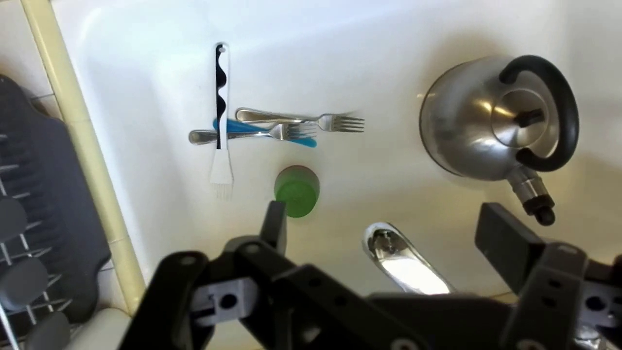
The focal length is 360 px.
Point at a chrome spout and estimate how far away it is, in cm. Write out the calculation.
Pixel: (405, 259)
Edges: (390, 278), (418, 252)
Span in pixels = √((418 - 390)² + (278 - 252)²) = 38 px
Actual span ≈ 2.6 cm
Distance from the camera = focal length × actual span / span in pixels = 360 × 2.6 / 38 = 24.6 cm
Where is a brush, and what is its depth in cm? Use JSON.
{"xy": [221, 97], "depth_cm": 57.6}
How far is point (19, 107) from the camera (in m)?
0.38
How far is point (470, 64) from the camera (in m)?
0.53
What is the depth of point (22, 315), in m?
0.34
